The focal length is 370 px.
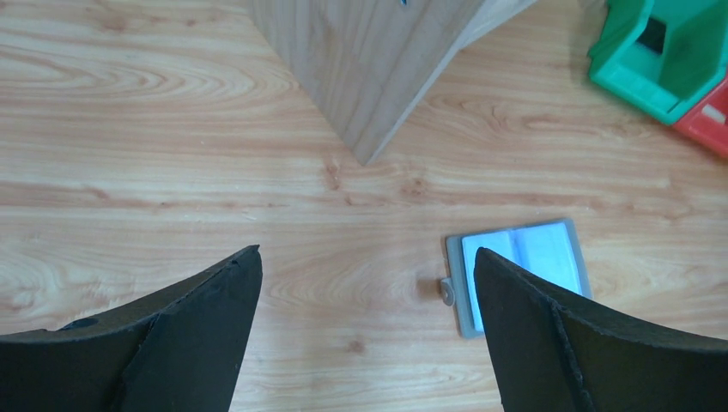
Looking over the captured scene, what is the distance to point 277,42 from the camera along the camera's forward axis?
36.2cm

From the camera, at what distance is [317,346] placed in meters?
0.34

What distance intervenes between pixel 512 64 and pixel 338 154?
0.25 m

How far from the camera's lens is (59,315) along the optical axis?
305 mm

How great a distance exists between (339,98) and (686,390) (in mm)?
308

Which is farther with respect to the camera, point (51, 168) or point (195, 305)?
point (51, 168)

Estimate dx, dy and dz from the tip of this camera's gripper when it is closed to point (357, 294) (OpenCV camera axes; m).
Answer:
(-0.011, 0.065, 0.212)

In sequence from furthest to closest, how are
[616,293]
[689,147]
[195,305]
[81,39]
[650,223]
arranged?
[689,147] > [650,223] > [616,293] > [81,39] > [195,305]

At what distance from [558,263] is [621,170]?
0.16 metres

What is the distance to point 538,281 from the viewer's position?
108mm

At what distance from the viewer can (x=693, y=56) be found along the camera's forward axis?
0.46m

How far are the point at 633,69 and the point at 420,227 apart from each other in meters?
0.37

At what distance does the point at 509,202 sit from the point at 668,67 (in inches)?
12.09

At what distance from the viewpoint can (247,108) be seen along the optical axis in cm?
36.8

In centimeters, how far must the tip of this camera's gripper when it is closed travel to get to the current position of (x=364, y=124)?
19.0

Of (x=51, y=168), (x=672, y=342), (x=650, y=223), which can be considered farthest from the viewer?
(x=650, y=223)

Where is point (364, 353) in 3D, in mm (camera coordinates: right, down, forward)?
(-6, 137, 353)

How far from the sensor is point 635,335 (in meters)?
0.07

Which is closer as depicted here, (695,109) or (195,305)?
(195,305)

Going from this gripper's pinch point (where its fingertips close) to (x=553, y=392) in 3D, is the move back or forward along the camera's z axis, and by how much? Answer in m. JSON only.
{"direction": "back", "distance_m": 0.064}

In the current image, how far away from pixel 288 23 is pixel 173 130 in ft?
0.48

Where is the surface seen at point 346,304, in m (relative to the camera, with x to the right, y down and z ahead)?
(-0.023, 0.091, 0.357)

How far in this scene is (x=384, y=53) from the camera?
0.747 ft

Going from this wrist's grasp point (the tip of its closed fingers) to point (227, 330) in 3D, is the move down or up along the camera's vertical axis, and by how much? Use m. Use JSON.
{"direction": "down", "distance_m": 0.019}

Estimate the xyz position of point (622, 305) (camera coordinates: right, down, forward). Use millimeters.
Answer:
(291, 110, 424)

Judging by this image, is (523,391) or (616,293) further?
(616,293)

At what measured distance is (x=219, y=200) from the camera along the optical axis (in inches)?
13.70
